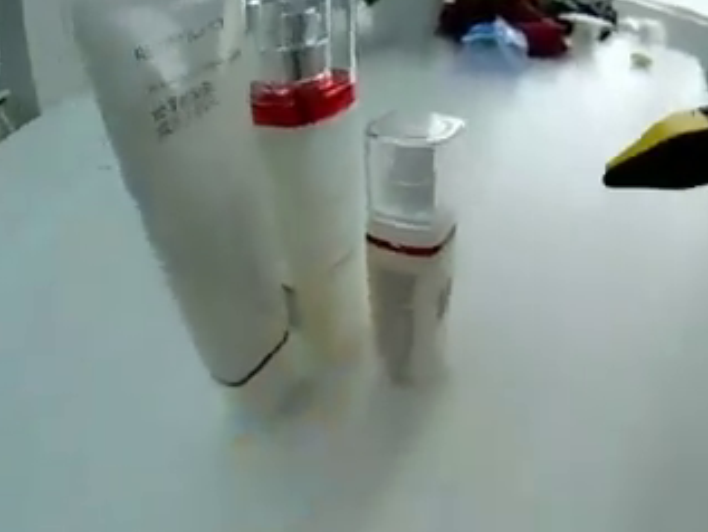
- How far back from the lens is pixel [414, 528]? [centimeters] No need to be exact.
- approx. 16 centimeters
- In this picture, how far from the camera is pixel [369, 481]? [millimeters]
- approx. 179 millimeters
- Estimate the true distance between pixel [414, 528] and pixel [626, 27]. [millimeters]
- approx. 1691 millimeters
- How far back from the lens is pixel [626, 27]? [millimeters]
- approx. 1278 millimeters
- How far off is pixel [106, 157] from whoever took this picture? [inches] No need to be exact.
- approx. 20 inches
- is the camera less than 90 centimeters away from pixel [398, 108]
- yes
